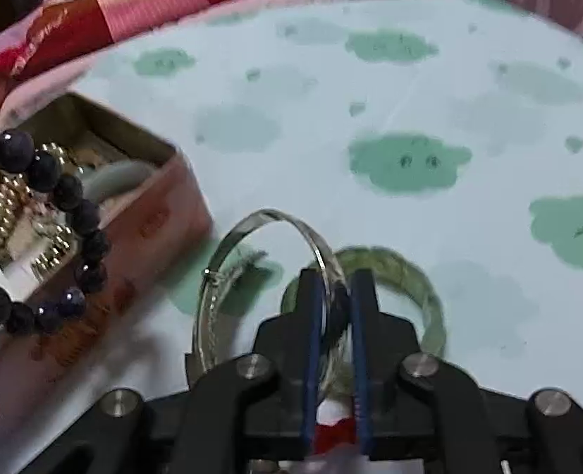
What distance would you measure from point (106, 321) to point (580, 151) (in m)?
0.263

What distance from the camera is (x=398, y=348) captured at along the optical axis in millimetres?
90

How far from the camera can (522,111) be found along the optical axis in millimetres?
225

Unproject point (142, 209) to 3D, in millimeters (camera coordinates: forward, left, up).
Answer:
(186, 67, 11)

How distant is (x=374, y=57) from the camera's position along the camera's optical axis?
0.288m

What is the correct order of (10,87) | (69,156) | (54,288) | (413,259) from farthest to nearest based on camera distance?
(10,87)
(69,156)
(413,259)
(54,288)

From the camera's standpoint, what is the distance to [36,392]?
170 mm

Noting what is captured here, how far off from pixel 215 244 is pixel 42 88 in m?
0.760

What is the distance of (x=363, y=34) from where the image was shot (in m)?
0.308

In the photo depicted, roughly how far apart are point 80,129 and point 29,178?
0.658ft

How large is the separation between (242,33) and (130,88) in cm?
11.0

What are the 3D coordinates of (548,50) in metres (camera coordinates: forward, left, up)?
(0.254, -0.188, 0.132)

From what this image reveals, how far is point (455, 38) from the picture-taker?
0.924ft

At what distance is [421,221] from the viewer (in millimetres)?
199

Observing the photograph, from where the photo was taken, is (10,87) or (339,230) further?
(10,87)

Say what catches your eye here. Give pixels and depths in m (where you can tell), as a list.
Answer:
- thin silver bangle (266, 249)
- cloud-print tablecloth (485, 143): 0.218 m
- green jade bangle (414, 298)

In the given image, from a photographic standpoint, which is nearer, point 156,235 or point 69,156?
point 156,235

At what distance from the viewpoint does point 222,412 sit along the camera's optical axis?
7.1cm
